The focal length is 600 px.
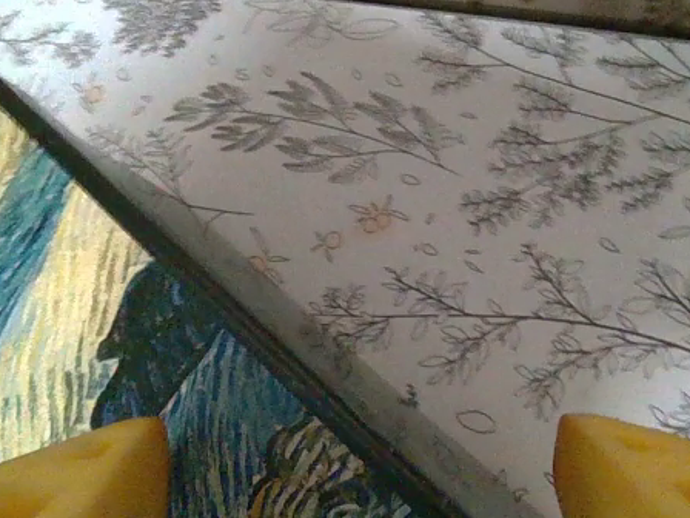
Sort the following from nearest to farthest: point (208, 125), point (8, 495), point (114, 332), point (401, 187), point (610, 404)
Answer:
1. point (8, 495)
2. point (114, 332)
3. point (610, 404)
4. point (401, 187)
5. point (208, 125)

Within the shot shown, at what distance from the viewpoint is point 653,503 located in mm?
66

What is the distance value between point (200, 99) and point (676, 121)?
0.16 metres

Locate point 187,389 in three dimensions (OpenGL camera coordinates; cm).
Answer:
(-2.5, -2.1, -9.8)

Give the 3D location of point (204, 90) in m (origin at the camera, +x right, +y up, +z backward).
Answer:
(-0.053, 0.063, -0.222)

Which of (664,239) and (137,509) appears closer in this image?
(137,509)

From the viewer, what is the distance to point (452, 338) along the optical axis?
0.565ft

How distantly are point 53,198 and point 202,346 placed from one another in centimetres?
4.7

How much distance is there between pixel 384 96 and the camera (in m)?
0.20

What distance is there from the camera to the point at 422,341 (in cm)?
17.5

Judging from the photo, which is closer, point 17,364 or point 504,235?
point 17,364

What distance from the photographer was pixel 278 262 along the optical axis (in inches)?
7.67

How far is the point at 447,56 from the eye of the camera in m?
0.19

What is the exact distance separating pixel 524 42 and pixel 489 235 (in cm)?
6.5

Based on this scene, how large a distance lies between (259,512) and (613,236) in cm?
12.3

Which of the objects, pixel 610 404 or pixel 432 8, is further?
pixel 432 8

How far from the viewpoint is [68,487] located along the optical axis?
74 mm

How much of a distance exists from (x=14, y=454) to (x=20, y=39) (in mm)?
220

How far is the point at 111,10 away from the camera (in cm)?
24.8

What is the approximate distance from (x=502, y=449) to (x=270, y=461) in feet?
0.30

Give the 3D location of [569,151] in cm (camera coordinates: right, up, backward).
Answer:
(6.6, 3.2, -17.5)

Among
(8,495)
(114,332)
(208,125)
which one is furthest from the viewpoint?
(208,125)

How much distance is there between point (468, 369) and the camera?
0.554 feet
